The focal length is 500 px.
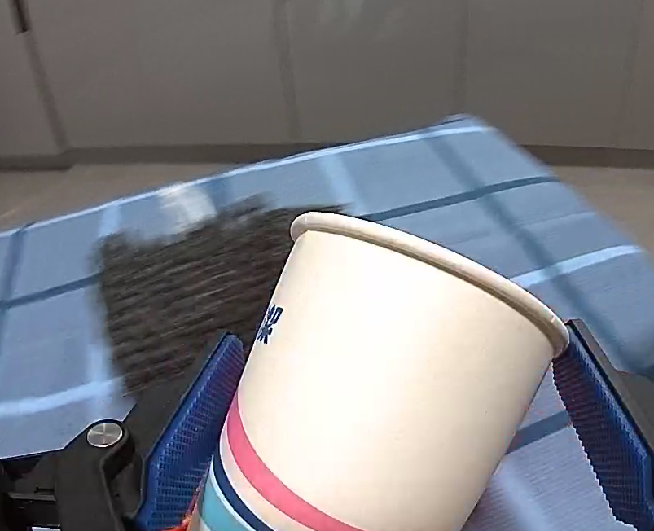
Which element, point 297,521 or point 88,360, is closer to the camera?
point 297,521

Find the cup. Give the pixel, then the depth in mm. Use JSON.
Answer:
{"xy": [375, 425], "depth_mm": 82}

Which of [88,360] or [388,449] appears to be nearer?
[388,449]

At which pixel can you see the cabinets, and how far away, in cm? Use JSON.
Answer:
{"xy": [384, 17], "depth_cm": 103.4}

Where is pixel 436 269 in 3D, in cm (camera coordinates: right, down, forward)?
(1.9, 0.1, 8.6)

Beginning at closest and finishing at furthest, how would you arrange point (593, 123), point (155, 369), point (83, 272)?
point (155, 369)
point (83, 272)
point (593, 123)

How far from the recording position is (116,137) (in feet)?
4.582

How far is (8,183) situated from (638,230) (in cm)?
197.4

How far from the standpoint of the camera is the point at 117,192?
1.404m

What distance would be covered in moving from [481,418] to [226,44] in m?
1.234

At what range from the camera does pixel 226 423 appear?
101 mm

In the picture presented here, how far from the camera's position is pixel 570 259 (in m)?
0.336

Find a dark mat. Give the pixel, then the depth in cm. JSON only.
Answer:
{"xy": [188, 287], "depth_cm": 24.6}

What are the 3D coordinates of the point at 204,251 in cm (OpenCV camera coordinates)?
(-6.2, -0.6, 25.1)

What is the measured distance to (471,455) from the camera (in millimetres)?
86

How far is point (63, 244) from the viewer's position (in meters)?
0.410

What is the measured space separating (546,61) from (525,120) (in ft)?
0.547

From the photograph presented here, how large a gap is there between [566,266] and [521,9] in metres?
0.884

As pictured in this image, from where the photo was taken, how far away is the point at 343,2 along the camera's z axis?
3.367 feet

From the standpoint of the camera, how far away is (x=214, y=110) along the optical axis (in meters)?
1.282
